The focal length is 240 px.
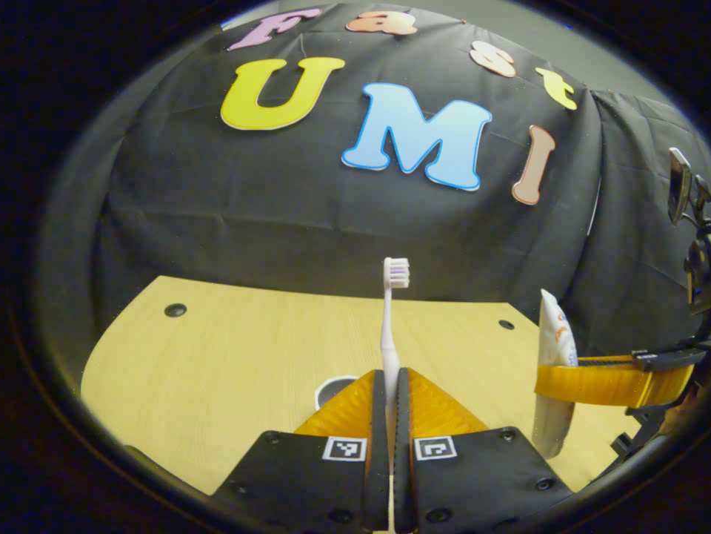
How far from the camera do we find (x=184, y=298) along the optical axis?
18.47 inches

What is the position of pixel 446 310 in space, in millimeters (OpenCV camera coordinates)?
(263, 143, 638)

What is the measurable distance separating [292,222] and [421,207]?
33.8cm

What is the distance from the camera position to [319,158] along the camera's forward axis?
513mm

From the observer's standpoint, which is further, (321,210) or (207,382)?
(321,210)

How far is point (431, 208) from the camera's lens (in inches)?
23.66

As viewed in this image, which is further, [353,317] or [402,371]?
[353,317]

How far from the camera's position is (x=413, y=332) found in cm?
50.9

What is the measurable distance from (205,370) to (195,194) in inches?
19.07

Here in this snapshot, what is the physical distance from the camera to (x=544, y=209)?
601 millimetres

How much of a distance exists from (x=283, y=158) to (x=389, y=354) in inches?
21.58

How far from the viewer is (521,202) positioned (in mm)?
618

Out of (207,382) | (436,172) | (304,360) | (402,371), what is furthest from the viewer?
(436,172)

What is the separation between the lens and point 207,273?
0.61m

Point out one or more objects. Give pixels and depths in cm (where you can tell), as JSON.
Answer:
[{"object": "white cup", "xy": [332, 387]}, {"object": "wooden desktop", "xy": [229, 370], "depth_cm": 31.6}, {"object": "toothpaste", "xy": [556, 348]}, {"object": "white toothbrush", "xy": [391, 358], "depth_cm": 13.3}, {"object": "bracket", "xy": [703, 252]}]

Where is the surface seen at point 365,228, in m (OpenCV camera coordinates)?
(0.025, -0.116, 0.612)

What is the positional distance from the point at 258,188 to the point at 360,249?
329mm

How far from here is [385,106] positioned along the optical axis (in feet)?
1.48
